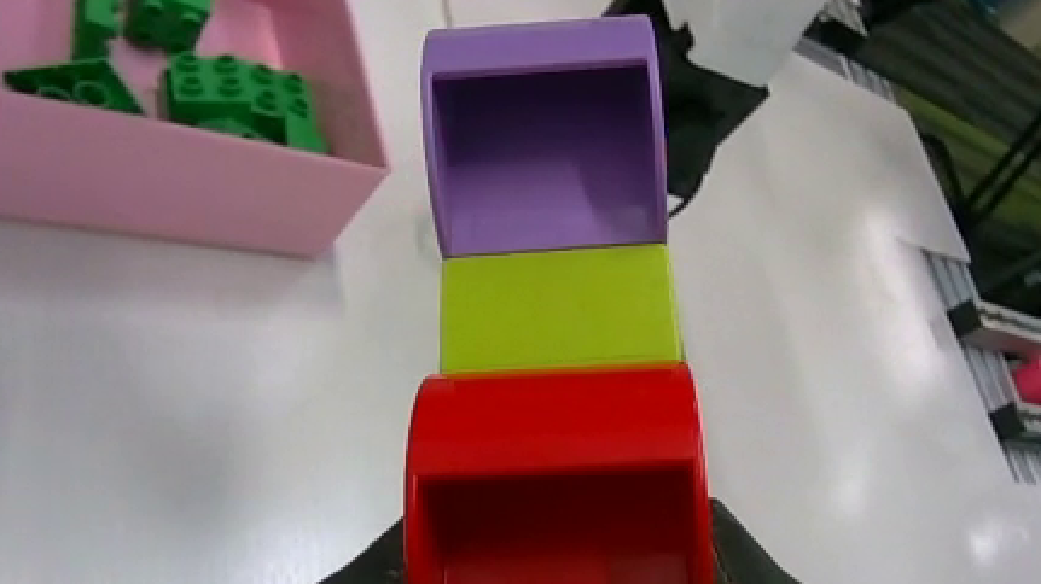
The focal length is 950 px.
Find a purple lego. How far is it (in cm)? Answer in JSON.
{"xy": [544, 121], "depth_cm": 13.2}
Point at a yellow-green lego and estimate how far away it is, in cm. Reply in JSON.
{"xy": [566, 307], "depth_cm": 12.9}
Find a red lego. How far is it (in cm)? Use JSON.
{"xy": [559, 520], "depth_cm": 11.5}
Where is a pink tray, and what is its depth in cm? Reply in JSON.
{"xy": [56, 162], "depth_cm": 34.9}
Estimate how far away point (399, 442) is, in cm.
44.0
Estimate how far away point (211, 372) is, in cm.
39.7
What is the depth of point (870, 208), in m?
0.874
